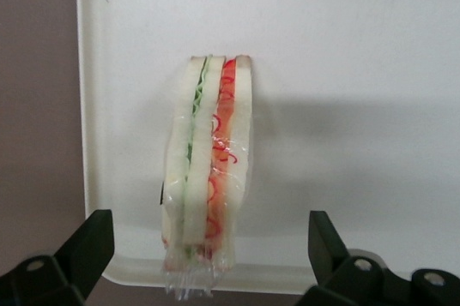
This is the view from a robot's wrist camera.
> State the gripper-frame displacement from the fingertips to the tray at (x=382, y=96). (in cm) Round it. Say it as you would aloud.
Thirteen centimetres right / five centimetres up / ten centimetres forward
